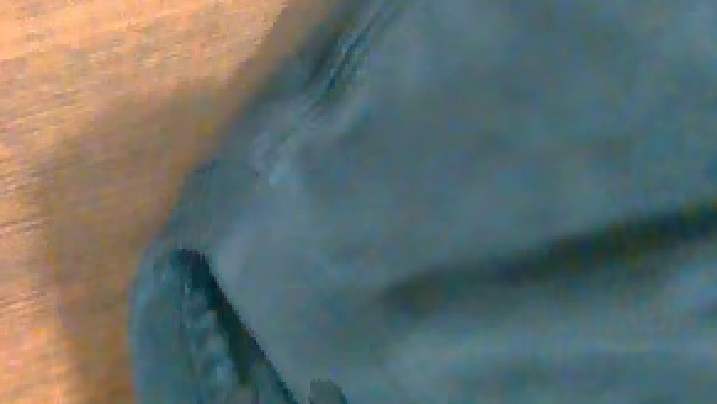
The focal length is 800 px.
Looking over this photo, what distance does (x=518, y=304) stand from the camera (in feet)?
0.62

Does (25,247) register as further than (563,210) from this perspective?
No

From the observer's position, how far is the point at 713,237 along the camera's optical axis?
0.21m

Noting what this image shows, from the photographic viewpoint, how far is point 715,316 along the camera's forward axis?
20.3 cm

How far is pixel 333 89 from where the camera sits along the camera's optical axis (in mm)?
182

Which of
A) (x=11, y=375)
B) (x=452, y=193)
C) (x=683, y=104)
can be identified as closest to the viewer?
(x=11, y=375)

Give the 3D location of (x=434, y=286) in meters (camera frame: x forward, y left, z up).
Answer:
(0.187, -0.017, -0.019)

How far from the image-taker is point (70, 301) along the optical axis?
16.6 cm

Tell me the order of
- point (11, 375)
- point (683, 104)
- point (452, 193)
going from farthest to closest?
point (683, 104)
point (452, 193)
point (11, 375)

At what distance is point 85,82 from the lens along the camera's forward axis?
0.575ft

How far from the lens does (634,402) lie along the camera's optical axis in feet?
0.63

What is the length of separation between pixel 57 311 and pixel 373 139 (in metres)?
0.08

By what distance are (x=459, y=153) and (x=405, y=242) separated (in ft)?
0.09

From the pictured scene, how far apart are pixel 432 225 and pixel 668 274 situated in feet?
0.20

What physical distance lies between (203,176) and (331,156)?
1.15 inches

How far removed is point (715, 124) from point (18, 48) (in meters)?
0.18

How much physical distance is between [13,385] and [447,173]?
0.11m

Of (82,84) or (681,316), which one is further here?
(681,316)

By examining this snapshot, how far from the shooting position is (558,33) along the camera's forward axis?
20.6 cm

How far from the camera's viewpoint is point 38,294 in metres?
0.16

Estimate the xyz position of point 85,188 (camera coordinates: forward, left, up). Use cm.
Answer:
(17.1, 6.0, 0.3)

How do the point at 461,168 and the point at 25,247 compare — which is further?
the point at 461,168

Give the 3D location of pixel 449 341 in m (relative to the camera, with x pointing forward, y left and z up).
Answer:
(0.183, -0.020, -0.031)
